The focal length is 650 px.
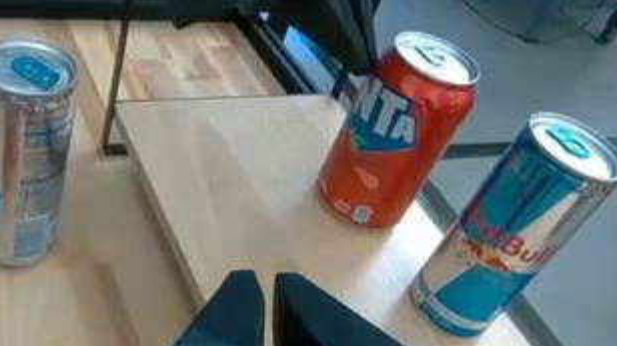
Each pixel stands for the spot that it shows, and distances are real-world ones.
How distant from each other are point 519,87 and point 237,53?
2489mm

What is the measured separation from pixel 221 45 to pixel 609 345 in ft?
5.37

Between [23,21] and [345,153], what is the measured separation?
35.4cm

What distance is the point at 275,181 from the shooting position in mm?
463

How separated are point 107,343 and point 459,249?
21.1 cm

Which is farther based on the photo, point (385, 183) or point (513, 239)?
point (385, 183)

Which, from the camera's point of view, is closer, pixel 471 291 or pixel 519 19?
pixel 471 291

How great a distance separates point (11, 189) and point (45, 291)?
0.07 meters

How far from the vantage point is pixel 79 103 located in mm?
525

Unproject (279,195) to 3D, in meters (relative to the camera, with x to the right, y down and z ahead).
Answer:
(-0.021, 0.015, 0.452)

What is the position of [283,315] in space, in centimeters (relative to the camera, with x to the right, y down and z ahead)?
(-0.4, 2.0, 9.3)

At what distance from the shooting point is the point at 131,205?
45.8 cm

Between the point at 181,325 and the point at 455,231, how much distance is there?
0.570 ft

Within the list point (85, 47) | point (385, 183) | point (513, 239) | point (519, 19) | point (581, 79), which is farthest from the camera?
point (519, 19)

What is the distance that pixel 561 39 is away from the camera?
3.56 meters

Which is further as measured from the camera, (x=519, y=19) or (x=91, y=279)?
(x=519, y=19)

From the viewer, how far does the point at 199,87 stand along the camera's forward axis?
0.60m

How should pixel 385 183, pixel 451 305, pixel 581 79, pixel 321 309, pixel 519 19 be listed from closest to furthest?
pixel 321 309 < pixel 451 305 < pixel 385 183 < pixel 581 79 < pixel 519 19

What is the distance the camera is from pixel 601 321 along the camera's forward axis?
1.96 m

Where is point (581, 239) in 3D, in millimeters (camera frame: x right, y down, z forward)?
(878, 218, 2246)

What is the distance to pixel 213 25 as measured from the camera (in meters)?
0.70

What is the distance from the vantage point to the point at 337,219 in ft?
1.49

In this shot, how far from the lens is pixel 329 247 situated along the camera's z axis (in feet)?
1.41
